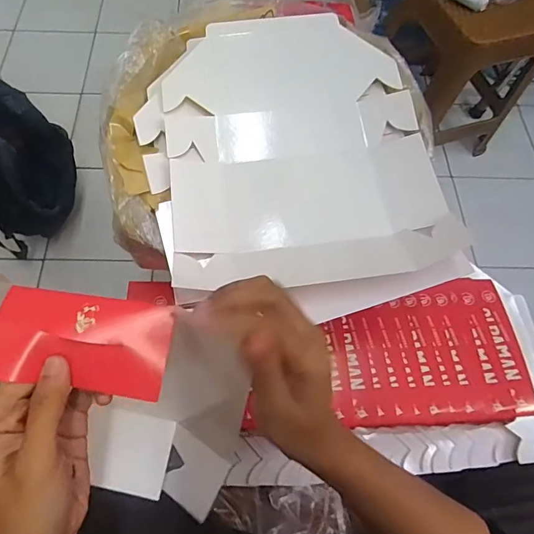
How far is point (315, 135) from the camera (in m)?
0.454
